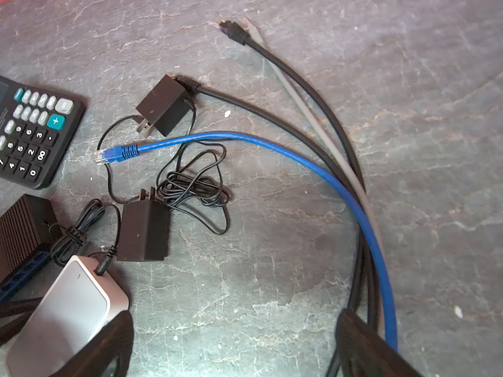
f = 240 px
If the two objects were slid sideways until they lined up along the camera's line of sight, which would be blocked from view, the switch at column 63, row 313 or the calculator at column 13, row 131? Answer: the calculator
Which side of the image, left or right, is farther from the switch at column 63, row 313? Answer: right
